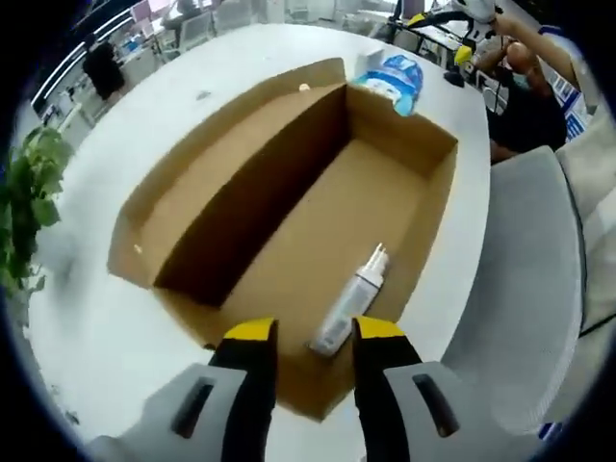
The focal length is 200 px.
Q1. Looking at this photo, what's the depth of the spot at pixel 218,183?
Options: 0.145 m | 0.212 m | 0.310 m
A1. 0.145 m

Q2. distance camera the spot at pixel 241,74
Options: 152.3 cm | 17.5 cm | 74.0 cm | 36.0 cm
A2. 36.0 cm

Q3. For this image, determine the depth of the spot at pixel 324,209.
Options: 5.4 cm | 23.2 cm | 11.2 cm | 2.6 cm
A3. 23.2 cm

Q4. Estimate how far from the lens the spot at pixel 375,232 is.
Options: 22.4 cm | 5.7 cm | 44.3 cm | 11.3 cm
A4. 22.4 cm

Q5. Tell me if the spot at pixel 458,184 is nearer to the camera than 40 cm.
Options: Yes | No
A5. Yes

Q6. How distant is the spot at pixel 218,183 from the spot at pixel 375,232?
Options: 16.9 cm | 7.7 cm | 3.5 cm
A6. 16.9 cm

